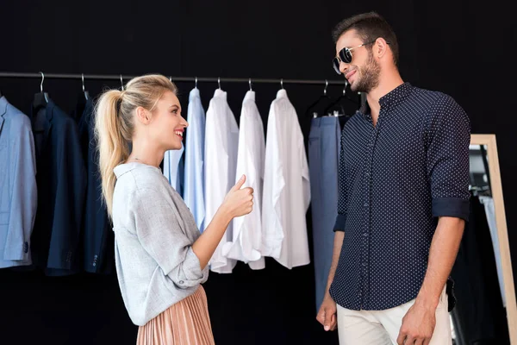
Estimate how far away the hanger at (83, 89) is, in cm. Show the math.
Edges: (81, 73), (87, 100)
True span: about 15.4 cm
Apparent span = sqrt((87 - 81)^2 + (100 - 73)^2) = 28 px
Focal length: about 610 px
Depth = focal length * true span / apparent span = 610 * 15.4 / 28 = 335.5 cm
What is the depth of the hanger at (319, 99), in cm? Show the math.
Edges: (330, 82), (307, 116)
True span: about 28.0 cm
Apparent span = sqrt((330 - 307)^2 + (116 - 82)^2) = 41 px
Depth = focal length * true span / apparent span = 610 * 28.0 / 41 = 416.6 cm
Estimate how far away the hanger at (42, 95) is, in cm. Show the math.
Edges: (42, 72), (35, 109)
True span: about 21.3 cm
Apparent span = sqrt((42 - 35)^2 + (109 - 72)^2) = 38 px
Depth = focal length * true span / apparent span = 610 * 21.3 / 38 = 341.9 cm
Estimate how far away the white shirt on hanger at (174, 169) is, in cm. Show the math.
Edges: (182, 144), (180, 195)
True span: about 27.8 cm
Apparent span = sqrt((182 - 180)^2 + (195 - 144)^2) = 51 px
Depth = focal length * true span / apparent span = 610 * 27.8 / 51 = 332.5 cm
